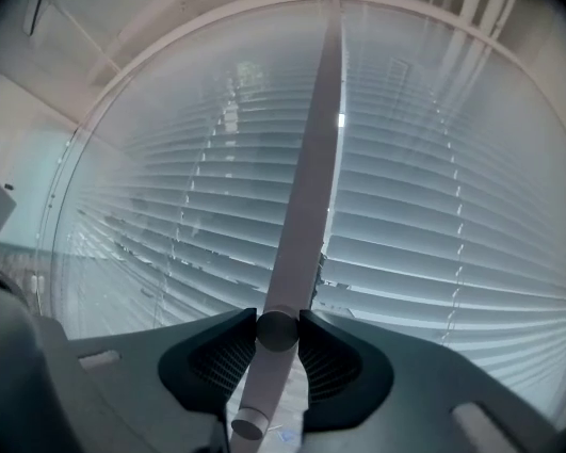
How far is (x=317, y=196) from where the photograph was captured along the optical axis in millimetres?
112

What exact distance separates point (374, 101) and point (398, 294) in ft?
0.816

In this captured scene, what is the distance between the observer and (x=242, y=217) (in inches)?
7.02

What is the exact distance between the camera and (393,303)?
4.97 inches

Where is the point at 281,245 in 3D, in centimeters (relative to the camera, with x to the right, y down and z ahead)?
(-0.1, 1.3, 10.9)

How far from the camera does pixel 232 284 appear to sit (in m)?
0.163

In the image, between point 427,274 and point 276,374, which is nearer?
point 276,374

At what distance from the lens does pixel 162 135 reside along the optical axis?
0.858 feet

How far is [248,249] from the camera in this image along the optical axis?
168mm

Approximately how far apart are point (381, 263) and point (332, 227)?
59 millimetres

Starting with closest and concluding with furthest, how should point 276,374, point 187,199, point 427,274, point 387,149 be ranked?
point 276,374 → point 427,274 → point 387,149 → point 187,199

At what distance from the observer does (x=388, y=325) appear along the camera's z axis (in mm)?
122

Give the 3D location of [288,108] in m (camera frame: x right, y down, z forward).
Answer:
(0.008, -0.169, 0.203)

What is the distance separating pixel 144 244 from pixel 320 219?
0.269m

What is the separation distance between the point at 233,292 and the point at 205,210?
10.8 centimetres

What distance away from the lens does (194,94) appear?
0.899 ft

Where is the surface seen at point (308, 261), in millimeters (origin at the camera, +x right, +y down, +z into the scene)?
(17, 23, 105)

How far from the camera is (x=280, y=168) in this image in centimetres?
18.2

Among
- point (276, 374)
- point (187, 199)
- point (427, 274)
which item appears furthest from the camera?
point (187, 199)

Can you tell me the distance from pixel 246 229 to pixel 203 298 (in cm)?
9.7

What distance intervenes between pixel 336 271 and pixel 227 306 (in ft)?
0.392

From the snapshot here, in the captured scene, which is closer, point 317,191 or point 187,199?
point 317,191

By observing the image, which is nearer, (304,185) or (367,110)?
(304,185)
